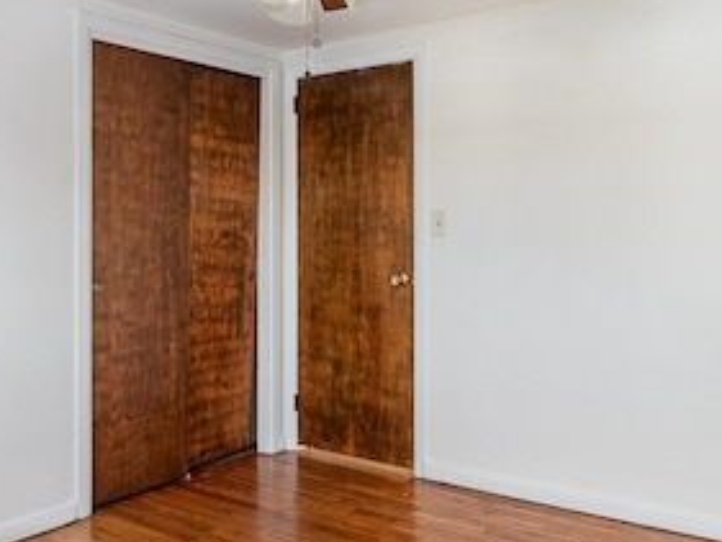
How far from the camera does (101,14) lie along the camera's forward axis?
11.1 ft

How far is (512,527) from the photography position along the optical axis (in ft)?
10.6

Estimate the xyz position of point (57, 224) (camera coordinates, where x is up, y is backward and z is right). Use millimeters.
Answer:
(192, -3269, -1265)

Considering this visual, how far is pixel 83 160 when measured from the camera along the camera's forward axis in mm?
3343

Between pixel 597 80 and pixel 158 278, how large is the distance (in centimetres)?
217

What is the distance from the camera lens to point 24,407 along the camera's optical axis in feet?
10.4

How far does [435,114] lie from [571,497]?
6.12ft

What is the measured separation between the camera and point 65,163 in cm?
328

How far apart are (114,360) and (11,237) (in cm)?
74

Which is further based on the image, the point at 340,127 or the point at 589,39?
the point at 340,127

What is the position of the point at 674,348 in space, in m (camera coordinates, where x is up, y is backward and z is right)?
(-0.31, -3.16, 1.26)

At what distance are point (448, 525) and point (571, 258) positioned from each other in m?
1.25

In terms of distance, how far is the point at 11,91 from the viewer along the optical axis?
10.1 feet

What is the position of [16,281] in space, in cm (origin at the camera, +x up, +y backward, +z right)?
(-4, -313, -138)

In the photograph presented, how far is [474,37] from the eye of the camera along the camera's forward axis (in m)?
3.66

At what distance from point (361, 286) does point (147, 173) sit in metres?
1.21

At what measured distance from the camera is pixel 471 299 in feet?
12.2

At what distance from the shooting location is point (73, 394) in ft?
11.0

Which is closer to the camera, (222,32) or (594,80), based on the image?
(594,80)

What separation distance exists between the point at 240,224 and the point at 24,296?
4.29 feet
